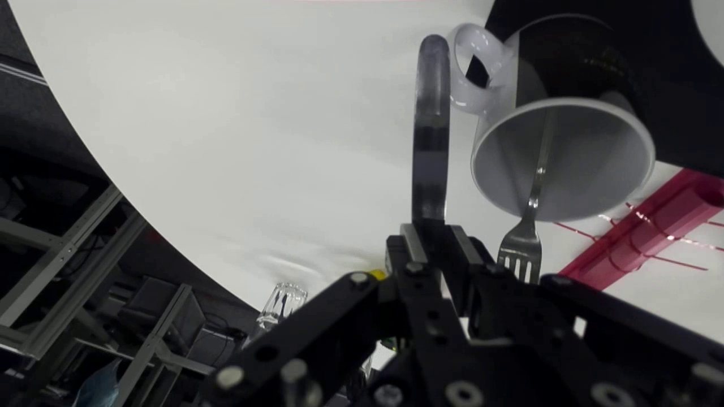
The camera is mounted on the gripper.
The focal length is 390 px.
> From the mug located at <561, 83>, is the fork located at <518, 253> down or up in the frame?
down
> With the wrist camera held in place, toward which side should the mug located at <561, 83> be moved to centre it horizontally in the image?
left
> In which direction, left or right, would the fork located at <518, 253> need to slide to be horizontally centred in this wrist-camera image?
left
